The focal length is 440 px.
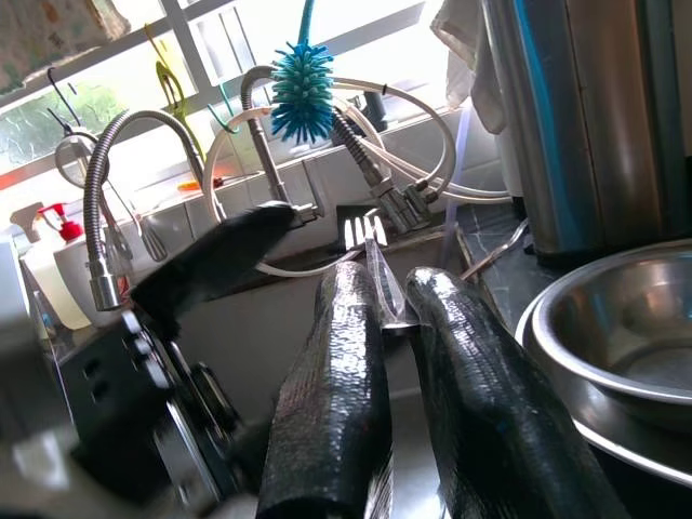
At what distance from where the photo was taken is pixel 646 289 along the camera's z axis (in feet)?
0.81

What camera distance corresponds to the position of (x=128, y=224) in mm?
687

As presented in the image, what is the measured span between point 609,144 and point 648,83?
43 mm

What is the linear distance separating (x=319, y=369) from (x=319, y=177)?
54.2 centimetres

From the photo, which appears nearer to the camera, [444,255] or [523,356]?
[523,356]

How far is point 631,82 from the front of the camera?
28.6 centimetres

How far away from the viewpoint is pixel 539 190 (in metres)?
0.34

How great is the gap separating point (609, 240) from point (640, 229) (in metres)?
0.02

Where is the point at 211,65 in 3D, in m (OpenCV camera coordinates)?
(-0.190, -0.280, 0.607)

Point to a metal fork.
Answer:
[364, 231]

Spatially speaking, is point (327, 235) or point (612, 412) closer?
point (612, 412)

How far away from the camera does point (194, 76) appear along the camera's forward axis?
60.7 cm

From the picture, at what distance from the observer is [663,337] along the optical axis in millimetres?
240

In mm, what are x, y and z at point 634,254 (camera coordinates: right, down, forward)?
(175, -5, 260)

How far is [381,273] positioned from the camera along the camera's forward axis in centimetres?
11.4

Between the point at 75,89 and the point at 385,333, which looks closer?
the point at 385,333

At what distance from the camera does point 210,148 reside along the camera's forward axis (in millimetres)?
576

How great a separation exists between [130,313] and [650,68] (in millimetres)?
343
